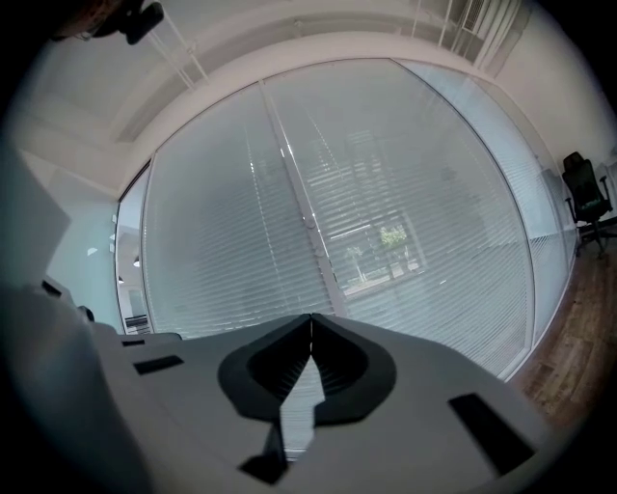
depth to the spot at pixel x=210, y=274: 0.581 m
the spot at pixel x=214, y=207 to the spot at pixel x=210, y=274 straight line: 0.317 m
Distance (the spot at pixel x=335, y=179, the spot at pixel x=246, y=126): 0.658 m
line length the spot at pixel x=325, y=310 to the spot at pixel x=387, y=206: 0.445 m
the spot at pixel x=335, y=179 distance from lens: 0.553 m
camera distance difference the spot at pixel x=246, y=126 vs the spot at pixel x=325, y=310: 0.192 m
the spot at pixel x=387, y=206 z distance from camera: 0.507 m
